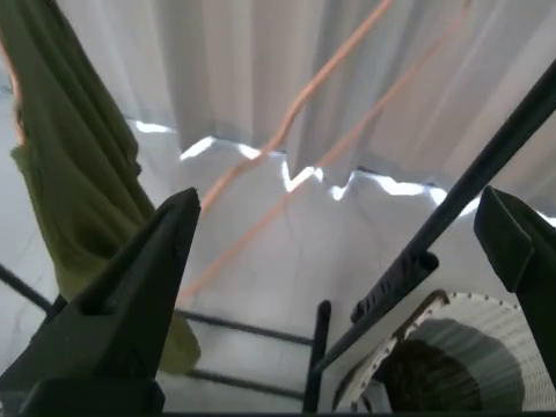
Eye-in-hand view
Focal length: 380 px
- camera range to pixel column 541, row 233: 6in
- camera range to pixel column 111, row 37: 46in
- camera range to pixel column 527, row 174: 46in
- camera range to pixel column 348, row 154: 47in
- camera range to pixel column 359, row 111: 41in
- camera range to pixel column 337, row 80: 41in
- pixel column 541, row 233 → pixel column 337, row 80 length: 38in
